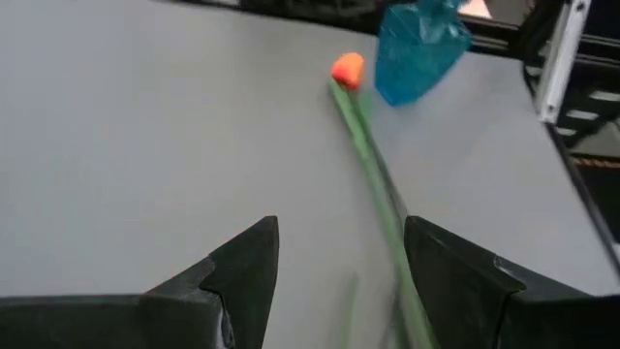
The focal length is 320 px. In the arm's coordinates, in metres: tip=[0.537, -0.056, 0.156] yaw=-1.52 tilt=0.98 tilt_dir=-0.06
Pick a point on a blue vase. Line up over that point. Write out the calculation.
Blue vase: pixel (424, 37)
Where the gripper would land: (294, 320)
Error right in the image ≈ 0.103 m
Error up in the image ≈ 0.229 m
Image right, in the arm's axes = (cos(yaw), sin(yaw)) = (cos(-1.52), sin(-1.52)) = (0.051, -0.999)
Image up, in the arm's axes = (-sin(yaw), cos(yaw)) = (0.999, 0.051)
Move = error right × image right + error up × image up = 0.103 × (0.051, -0.999) + 0.229 × (0.999, 0.051) = (0.234, -0.091) m
Goal = tip + move = (0.537, -0.056) + (0.234, -0.091) = (0.771, -0.147) m
Distance to move = √(0.234² + (-0.091)²) = 0.251 m
Lined up before the move (within 0.02 m)? 0.251 ≥ 0.02, so no
